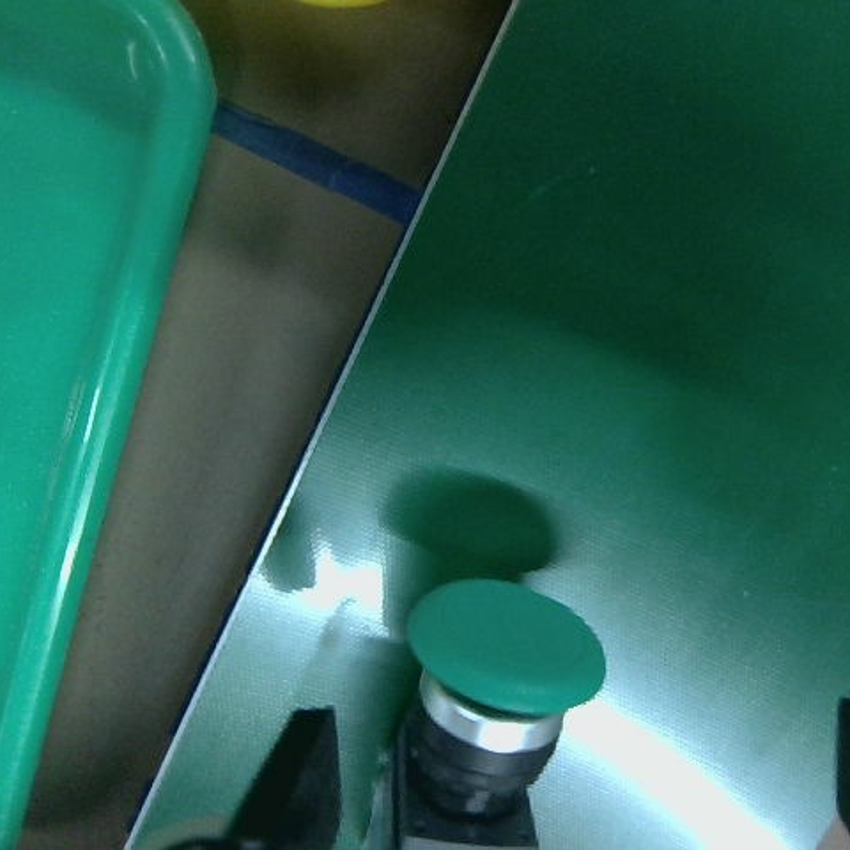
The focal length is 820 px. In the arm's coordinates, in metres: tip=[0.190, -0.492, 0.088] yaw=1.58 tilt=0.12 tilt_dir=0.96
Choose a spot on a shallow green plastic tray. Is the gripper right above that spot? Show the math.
Shallow green plastic tray: pixel (82, 98)
Spot straight below the gripper: (580, 721)
Offset right in the image ≈ -0.110 m
Offset up in the image ≈ 0.132 m
Image right, in the arm's axes = (cos(yaw), sin(yaw)) = (cos(1.58), sin(1.58)) = (-0.009, 1.000)
Image up, in the arm's axes = (-sin(yaw), cos(yaw)) = (-1.000, -0.009)
Move = offset right × image right + offset up × image up = -0.110 × (-0.009, 1.000) + 0.132 × (-1.000, -0.009) = (-0.131, -0.111) m
Target = tip + move = (0.190, -0.492) + (-0.131, -0.111) = (0.059, -0.603) m
Length of the move = √((-0.131)² + (-0.111)²) = 0.172 m
Lined up (within 0.02 m)? 0.172 ≥ 0.02, so no
